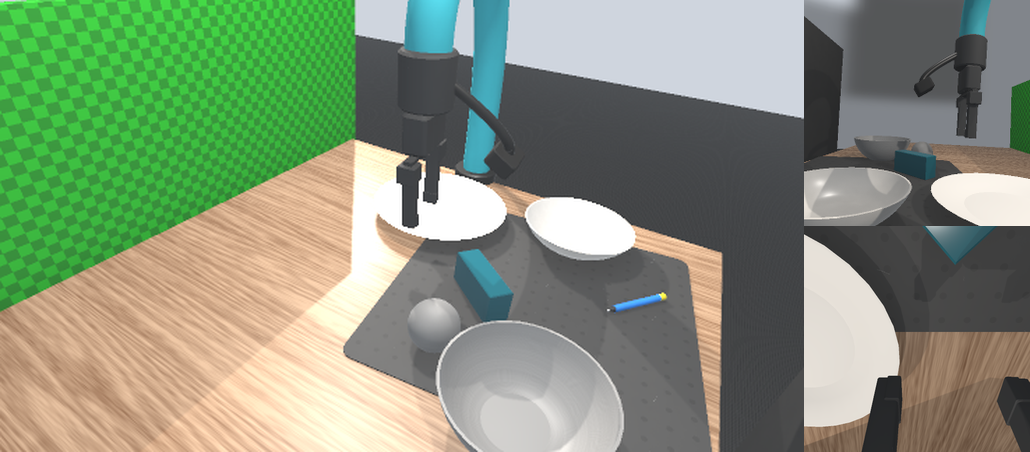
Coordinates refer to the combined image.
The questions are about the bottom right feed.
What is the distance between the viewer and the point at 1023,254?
0.585 ft

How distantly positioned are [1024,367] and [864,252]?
21.6 cm

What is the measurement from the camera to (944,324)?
0.215m

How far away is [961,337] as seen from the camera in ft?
0.739

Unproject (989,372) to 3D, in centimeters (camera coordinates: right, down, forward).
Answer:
(8.8, 4.1, 25.1)

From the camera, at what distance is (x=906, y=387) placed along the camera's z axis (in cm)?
26.8

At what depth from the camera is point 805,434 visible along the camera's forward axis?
32.9 cm

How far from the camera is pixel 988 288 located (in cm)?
19.4

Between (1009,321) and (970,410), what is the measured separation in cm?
14.1

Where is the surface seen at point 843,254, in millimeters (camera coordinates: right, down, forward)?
(-66, -75, 180)

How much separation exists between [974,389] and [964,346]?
0.226 feet

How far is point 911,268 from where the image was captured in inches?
7.29

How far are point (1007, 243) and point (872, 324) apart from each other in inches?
5.44

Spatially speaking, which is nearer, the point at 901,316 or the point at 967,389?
the point at 901,316

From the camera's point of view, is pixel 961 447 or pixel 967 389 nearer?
pixel 967 389

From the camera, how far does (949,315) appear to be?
0.209 metres
